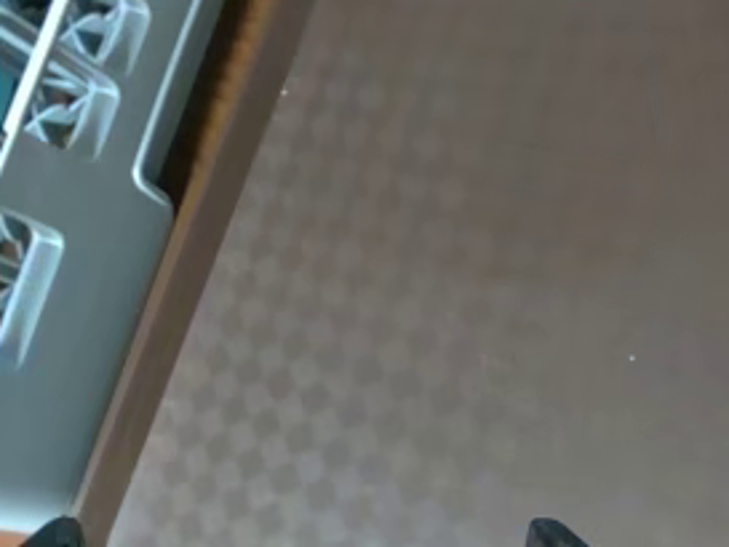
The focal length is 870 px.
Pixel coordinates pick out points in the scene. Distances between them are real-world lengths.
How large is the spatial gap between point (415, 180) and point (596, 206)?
74 millimetres

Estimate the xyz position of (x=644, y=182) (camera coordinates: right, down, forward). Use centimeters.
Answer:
(10.0, -3.3, 32.1)

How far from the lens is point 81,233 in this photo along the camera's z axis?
0.368m

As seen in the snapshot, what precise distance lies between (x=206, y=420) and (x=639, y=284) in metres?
0.185

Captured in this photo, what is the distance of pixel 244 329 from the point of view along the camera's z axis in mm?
376

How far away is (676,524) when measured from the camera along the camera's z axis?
28.6 centimetres

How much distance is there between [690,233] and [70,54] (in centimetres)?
24.8

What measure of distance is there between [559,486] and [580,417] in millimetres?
25

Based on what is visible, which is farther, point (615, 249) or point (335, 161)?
point (335, 161)

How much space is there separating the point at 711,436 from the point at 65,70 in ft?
0.926

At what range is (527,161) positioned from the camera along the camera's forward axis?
342 millimetres

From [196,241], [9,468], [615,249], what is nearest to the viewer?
[615,249]

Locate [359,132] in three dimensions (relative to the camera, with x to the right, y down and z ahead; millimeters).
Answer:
(-3, -61, 378)

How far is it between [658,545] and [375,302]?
0.135 metres

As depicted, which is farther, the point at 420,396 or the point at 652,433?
the point at 420,396

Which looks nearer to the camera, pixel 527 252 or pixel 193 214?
pixel 527 252

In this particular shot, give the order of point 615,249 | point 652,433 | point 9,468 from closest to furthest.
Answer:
point 652,433 < point 615,249 < point 9,468

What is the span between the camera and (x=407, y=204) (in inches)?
14.14

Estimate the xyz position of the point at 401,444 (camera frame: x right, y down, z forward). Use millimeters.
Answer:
(14, 65, 333)

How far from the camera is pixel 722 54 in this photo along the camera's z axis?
321 mm

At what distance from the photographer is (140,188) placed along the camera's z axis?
1.280 feet

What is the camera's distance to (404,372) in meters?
0.340

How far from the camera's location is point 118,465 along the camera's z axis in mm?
384
